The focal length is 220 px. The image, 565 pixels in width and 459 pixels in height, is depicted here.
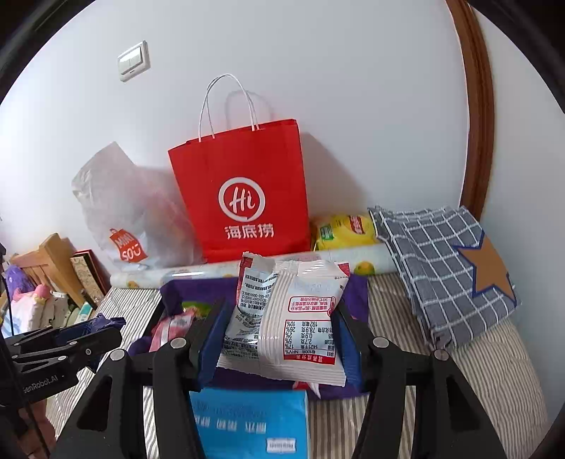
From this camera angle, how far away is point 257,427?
152 millimetres

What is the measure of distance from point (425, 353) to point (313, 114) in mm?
466

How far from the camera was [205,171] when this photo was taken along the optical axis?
1.125 feet

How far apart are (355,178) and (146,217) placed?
45.0cm

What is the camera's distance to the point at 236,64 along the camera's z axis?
0.315 m

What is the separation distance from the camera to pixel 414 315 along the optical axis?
11.49 inches

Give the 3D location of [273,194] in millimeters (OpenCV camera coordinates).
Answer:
(-9, -84, 359)

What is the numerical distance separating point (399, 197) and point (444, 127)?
8.88 inches

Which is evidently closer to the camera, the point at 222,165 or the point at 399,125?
the point at 222,165

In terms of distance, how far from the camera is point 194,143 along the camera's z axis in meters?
0.314

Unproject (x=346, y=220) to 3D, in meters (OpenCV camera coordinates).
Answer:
(0.151, -0.053, 0.465)

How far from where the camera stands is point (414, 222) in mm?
393

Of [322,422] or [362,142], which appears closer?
[322,422]

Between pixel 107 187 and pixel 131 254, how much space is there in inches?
6.45

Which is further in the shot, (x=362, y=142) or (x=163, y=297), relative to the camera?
(x=362, y=142)

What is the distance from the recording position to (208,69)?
319 millimetres

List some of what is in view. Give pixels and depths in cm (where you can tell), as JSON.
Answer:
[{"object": "wall switch", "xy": [133, 61]}, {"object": "white snack packet", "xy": [286, 318], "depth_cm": 10.2}]

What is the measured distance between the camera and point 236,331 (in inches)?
4.03
